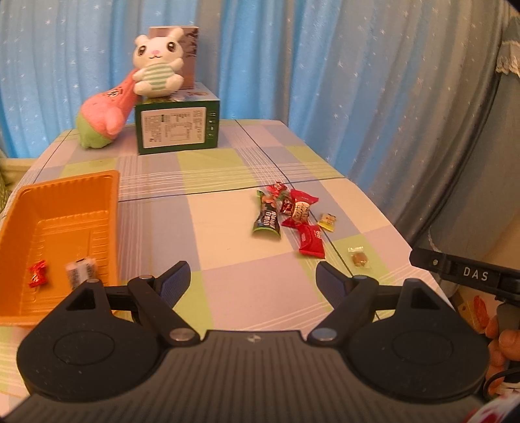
<question>Tell me the width of the red candy at [311, 243] in the real world.</question>
<answer>Around 3.5 centimetres</answer>
<question>what is distance of the green box to the camera</question>
<answer>Around 53.5 centimetres</answer>
<question>What's the distance from my viewpoint to the white bunny plush?</question>
<answer>Around 45.8 centimetres</answer>
